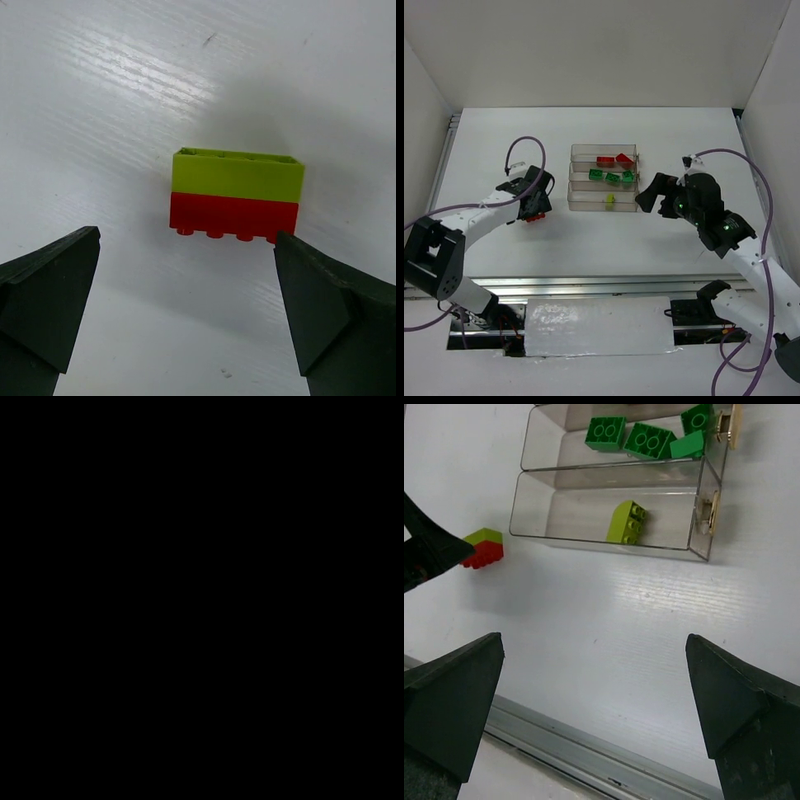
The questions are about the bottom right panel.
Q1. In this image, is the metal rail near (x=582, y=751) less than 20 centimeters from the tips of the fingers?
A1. No.

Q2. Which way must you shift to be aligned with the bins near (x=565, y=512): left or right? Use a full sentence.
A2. For alignment with the bins near (x=565, y=512), the direction of travel is left.

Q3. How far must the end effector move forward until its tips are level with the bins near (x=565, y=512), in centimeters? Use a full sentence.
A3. Ignoring sideways offset, the bins near (x=565, y=512) is ahead of the fingertips along the approach axis by 27.6 centimeters.

